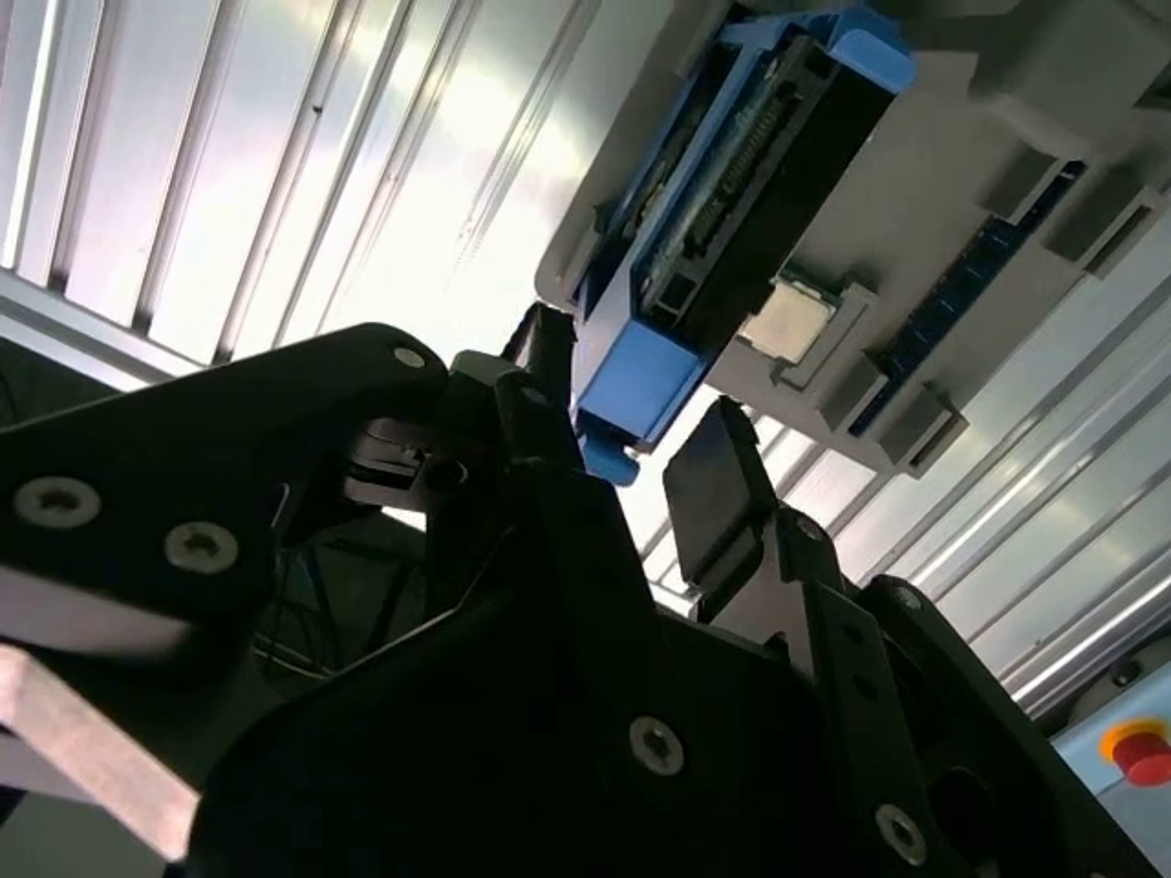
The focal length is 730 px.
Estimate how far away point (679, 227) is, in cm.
17.4
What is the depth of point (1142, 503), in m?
0.378
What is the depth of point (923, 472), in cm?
33.8
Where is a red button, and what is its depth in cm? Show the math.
Pixel: (1140, 754)
Edges: (1141, 732), (1141, 785)
Apparent size = 785 - 732 = 53 px
Physical size ≈ 2.8 cm
Distance from the camera = focal length × physical size / apparent size = 730 × 2.8 / 53 = 38.6 cm
